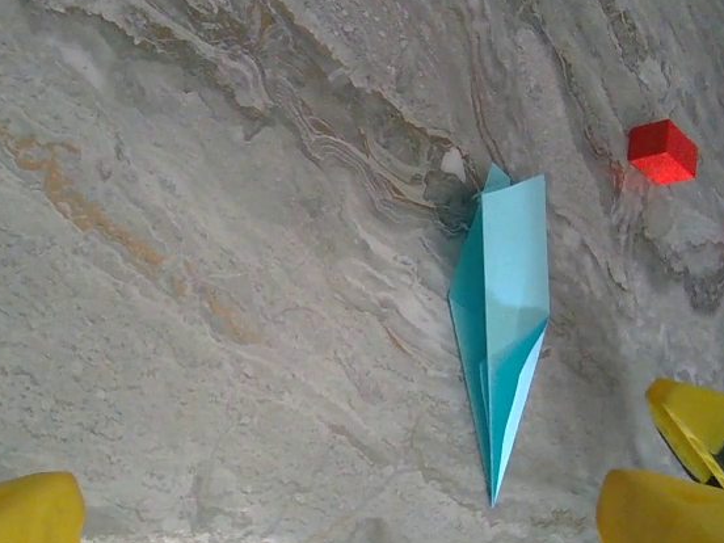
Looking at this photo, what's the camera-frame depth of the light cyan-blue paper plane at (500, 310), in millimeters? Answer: Depth: 305mm.
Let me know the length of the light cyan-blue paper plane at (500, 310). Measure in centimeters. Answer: It measures roughly 20.7cm.
